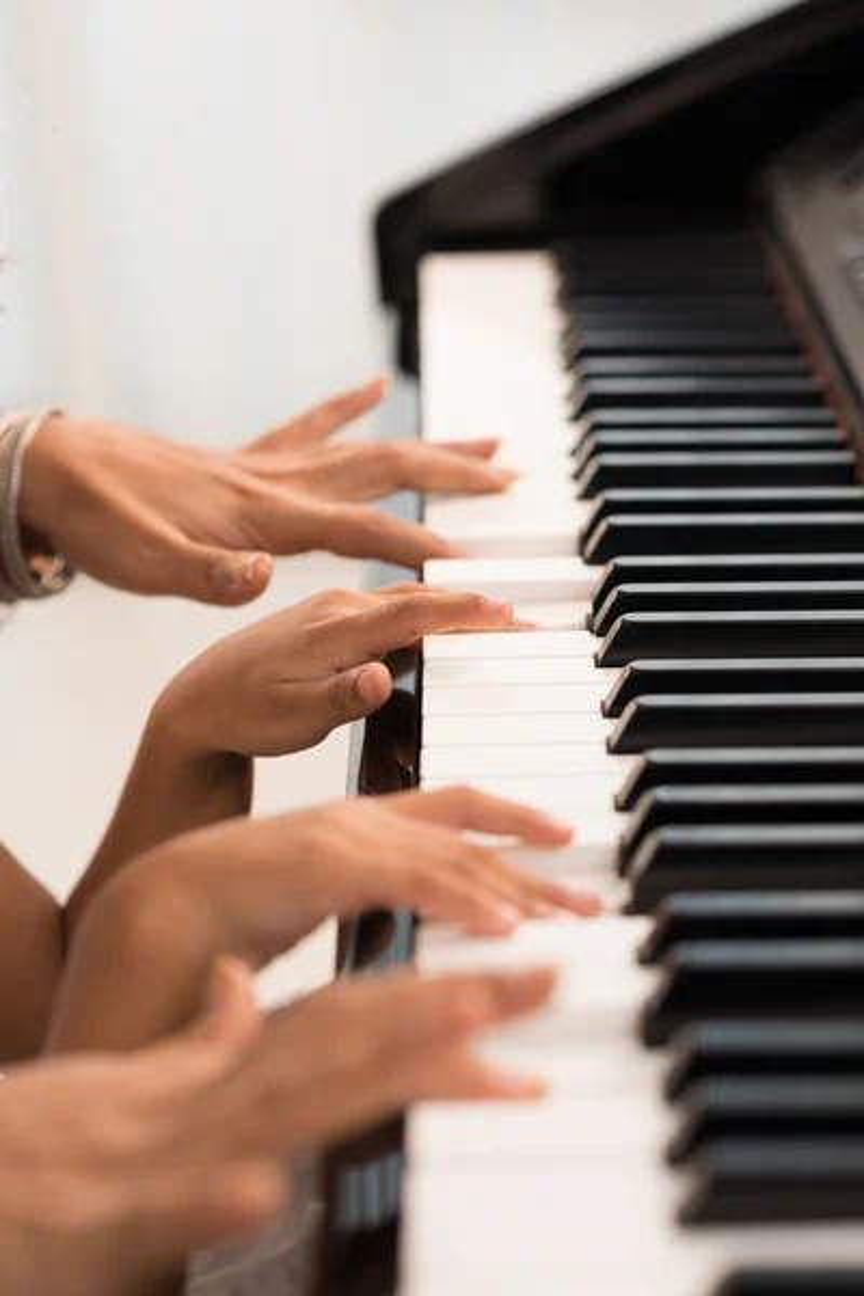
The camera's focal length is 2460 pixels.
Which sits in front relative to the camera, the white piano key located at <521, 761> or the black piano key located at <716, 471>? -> The white piano key.
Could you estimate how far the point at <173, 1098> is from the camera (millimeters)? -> Roughly 506 mm.
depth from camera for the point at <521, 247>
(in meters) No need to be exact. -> Roughly 0.99 m.
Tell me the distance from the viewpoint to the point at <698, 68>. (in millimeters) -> Roughly 958 mm.
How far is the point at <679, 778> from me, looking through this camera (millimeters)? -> Roughly 611 mm.
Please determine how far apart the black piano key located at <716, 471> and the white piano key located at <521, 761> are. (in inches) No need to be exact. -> Roughly 7 in.
